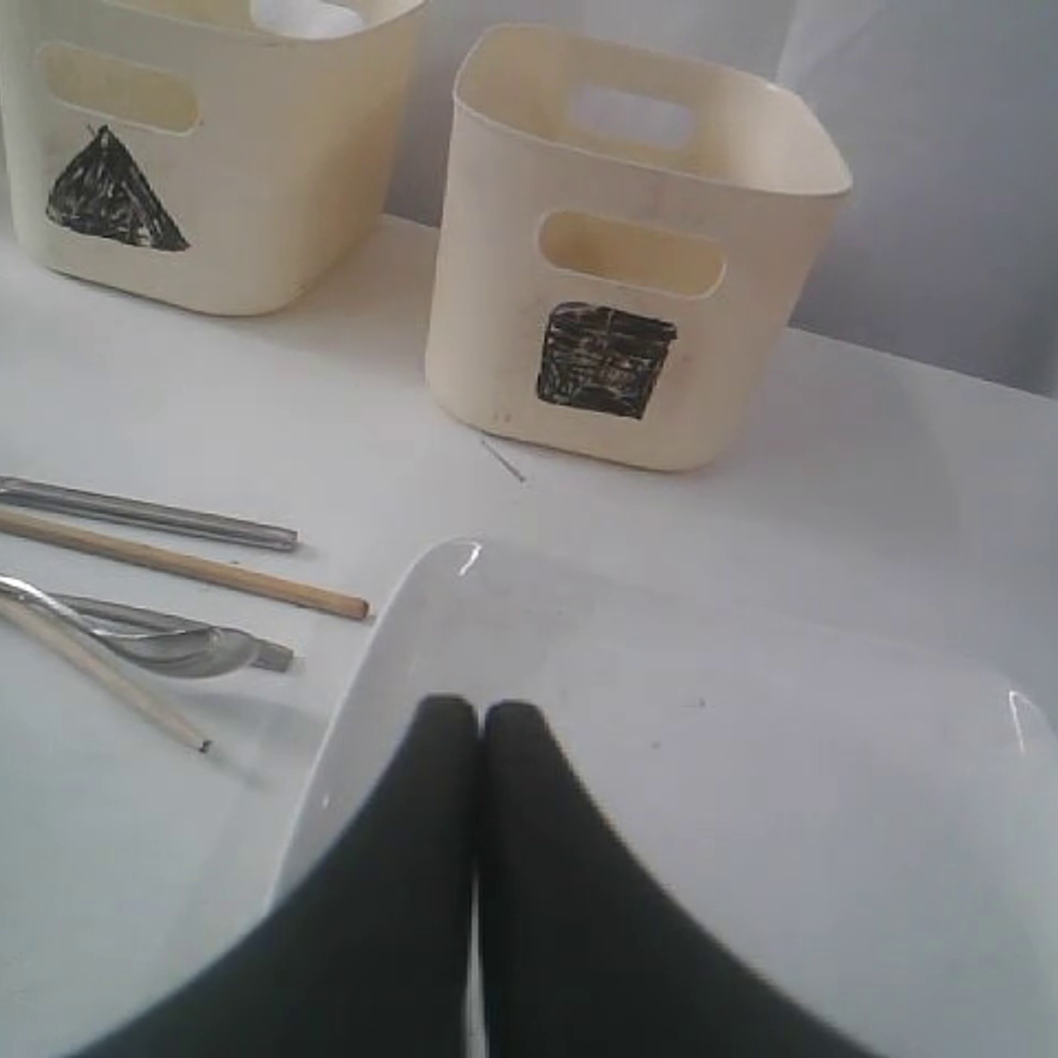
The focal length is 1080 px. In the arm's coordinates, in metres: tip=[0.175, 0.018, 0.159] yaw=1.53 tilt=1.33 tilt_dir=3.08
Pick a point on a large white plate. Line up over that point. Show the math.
Large white plate: at (772, 794)
Spot straight below the gripper: below the picture
Gap right in the picture ≈ 0.125 m
Gap up in the picture ≈ 0.159 m
Picture right, in the arm's axes = (cos(yaw), sin(yaw)) = (cos(1.53), sin(1.53)) = (0.041, 0.999)
Picture up, in the arm's axes = (-sin(yaw), cos(yaw)) = (-0.999, 0.041)
Move = gap right × picture right + gap up × picture up = 0.125 × (0.041, 0.999) + 0.159 × (-0.999, 0.041) = (-0.154, 0.131) m
Target = tip + move = (0.175, 0.018) + (-0.154, 0.131) = (0.021, 0.149) m
Distance to move = √((-0.154)² + 0.131²) = 0.202 m
Lined up before moving (within 0.02 m)? 0.202 ≥ 0.02, so no
